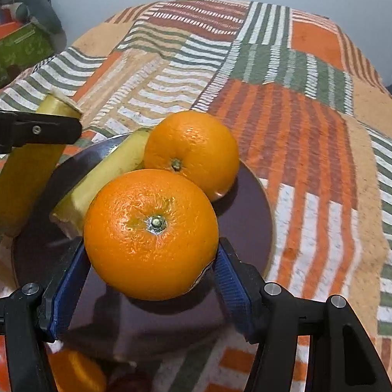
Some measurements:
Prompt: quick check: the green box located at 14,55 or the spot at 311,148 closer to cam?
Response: The spot at 311,148.

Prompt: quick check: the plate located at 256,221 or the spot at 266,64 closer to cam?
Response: The plate located at 256,221.

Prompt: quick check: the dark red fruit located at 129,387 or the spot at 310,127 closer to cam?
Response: The dark red fruit located at 129,387.

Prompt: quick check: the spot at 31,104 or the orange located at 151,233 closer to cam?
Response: The orange located at 151,233.

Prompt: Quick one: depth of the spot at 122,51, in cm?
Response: 33.5 cm.

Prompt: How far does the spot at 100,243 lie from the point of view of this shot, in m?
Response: 0.091 m.

